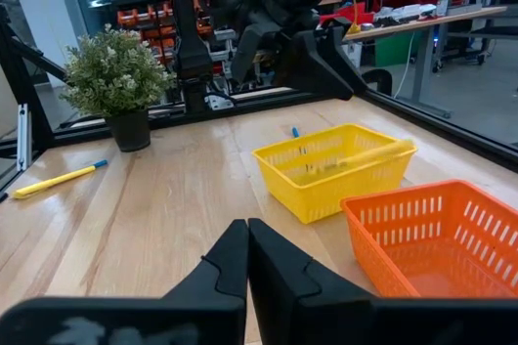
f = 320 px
Horizontally speaking, is the orange basket seen at x=438, y=236 right of the tool tip? (Y/N)
Y
In which lateral direction, left or right, does the yellow basket seen at x=309, y=190 sit relative to the gripper?
right
Give me the range from the camera to the yellow basket seen at x=309, y=190. Use inches. Number only.
12.4
Estimate how much forward motion is left before the fingertips draw level with the orange basket seen at x=438, y=236. Use inches. Number only.
6.1
